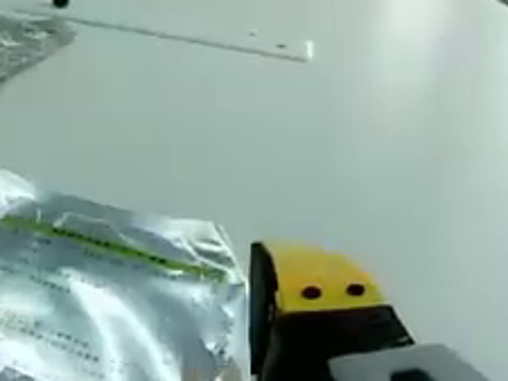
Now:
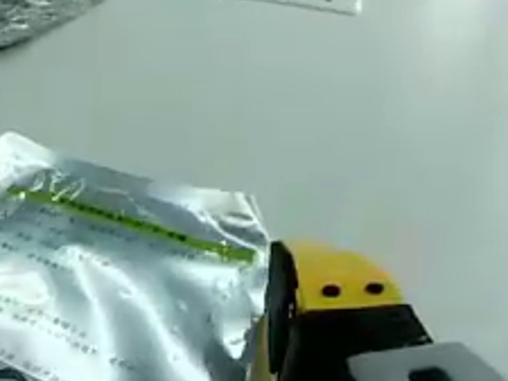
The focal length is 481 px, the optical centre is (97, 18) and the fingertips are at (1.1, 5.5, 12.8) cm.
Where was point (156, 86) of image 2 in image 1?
[126, 128]
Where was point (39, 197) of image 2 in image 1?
[31, 226]
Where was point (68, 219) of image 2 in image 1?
[60, 246]
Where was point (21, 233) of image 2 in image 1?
[19, 258]
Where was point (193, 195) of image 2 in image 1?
[169, 224]
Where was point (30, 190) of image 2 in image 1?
[23, 220]
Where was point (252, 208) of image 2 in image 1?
[221, 236]
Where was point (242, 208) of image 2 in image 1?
[213, 235]
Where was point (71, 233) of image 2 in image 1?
[64, 258]
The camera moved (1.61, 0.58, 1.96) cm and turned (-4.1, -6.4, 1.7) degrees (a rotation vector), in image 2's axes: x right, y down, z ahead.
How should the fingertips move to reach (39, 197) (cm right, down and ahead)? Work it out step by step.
Same point in image 1: (31, 226)
Lens distortion: large, but it mostly cancels out here
Corrected for the turn = (31, 226) rotated by (4.1, 6.4, -1.7) degrees = (92, 186)
Parallax in x = 92 - 39 = 53 px
Pixels from centre = 92 - 97 = -5 px
Depth = (focal length * move right - pixels from centre * move ahead) / parallax = (481 * 1.61 - (-5) * 1.96) / 53 = (774.41 - (-9.8)) / 53 = 784.21 / 53 = 14.8 cm
Right of the camera ~ -1.9 cm
Down from the camera ~ 5.8 cm
From the fingertips = (right, down, depth) - fingertips = (-1.9, 5.8, 14.8) - (1.1, 5.5, 12.8) = (-3.0, 0.3, 2.0) cm
Between the fingers? no
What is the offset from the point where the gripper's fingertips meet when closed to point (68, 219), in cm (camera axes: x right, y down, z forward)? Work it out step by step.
Same point in image 1: (60, 246)
Lens distortion: large, but it mostly cancels out here
Corrected for the turn = (60, 246) rotated by (4.1, 6.4, -1.7) degrees = (120, 205)
Parallax in x = 120 - 68 = 52 px
Pixels from centre = 120 - 97 = 23 px
Depth = (focal length * move right - pixels from centre * move ahead) / parallax = (481 * 1.61 - 23 * 1.96) / 52 = (774.41 - 45.08) / 52 = 729.33 / 52 = 14.0 cm
Right of the camera ~ -0.9 cm
Down from the camera ~ 6.3 cm
From the fingertips = (right, down, depth) - fingertips = (-0.9, 6.3, 14.0) - (1.1, 5.5, 12.8) = (-2.0, 0.8, 1.2) cm
Between the fingers? maybe
